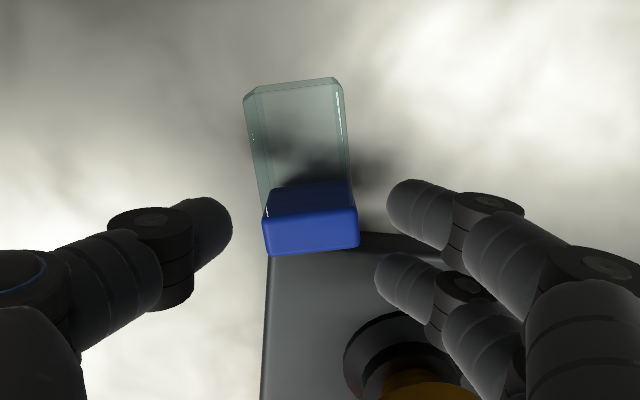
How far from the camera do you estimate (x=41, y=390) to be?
6.2cm

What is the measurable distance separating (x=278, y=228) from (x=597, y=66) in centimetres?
15.2

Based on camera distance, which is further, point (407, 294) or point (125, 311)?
point (407, 294)

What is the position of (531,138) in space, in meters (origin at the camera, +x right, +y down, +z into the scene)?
(0.096, -0.028, 0.183)

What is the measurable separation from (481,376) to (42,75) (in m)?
0.199

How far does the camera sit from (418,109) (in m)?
0.178

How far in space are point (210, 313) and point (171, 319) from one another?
0.021 meters

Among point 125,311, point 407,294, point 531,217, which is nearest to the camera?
point 125,311

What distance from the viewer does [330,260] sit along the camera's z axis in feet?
0.586

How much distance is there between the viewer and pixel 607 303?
0.073 metres

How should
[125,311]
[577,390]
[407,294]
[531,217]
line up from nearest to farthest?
[577,390] → [125,311] → [407,294] → [531,217]

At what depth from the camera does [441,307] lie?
0.438 feet

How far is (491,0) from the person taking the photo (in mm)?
163

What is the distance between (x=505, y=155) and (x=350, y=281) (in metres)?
0.092

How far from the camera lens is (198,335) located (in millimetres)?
219

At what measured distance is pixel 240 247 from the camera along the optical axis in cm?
20.0

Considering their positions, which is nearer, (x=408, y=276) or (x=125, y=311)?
(x=125, y=311)

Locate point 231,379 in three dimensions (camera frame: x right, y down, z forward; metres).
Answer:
(-0.051, 0.103, 0.230)

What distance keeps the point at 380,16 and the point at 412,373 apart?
151mm

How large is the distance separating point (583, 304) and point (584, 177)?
0.468ft

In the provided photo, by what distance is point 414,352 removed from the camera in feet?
0.572

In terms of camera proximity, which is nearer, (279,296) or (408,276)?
(408,276)

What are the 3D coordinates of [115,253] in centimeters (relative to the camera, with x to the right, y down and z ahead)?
(-5.2, 1.4, 10.3)
